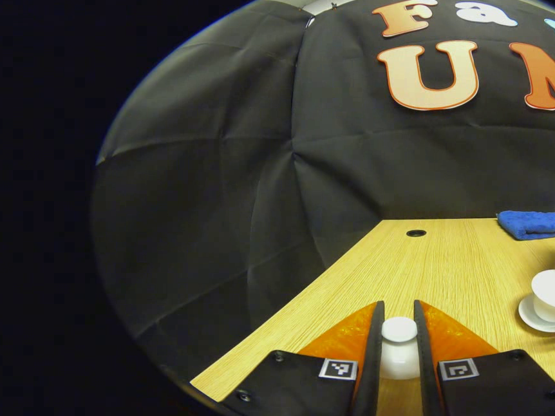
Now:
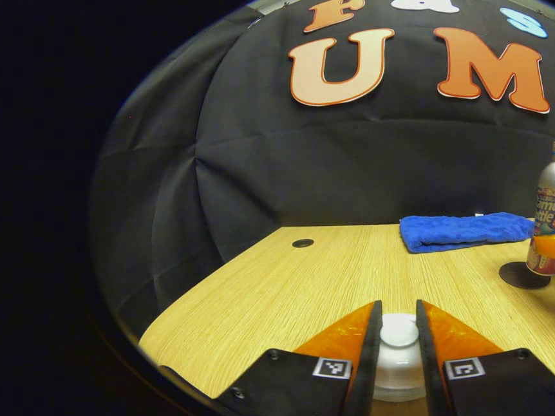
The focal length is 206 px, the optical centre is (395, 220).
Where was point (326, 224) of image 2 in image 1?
[427, 217]
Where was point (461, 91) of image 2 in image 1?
[544, 103]
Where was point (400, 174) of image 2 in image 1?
[498, 174]
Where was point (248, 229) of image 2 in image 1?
[350, 222]
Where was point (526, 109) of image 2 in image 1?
out of view
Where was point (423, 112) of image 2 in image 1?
[515, 120]
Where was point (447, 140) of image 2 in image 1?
[534, 145]
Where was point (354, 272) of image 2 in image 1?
[480, 256]
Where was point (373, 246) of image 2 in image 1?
[481, 235]
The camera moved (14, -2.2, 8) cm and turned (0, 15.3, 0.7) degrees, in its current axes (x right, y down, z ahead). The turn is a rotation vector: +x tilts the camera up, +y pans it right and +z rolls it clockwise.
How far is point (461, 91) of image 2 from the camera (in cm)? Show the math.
Match in image 1: (544, 103)
Lens distortion: too large to triangulate
Depth ≈ 41.4 cm
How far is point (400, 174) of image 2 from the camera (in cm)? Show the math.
Match in image 1: (498, 174)
Lens distortion: too large to triangulate
Depth ≈ 53.2 cm
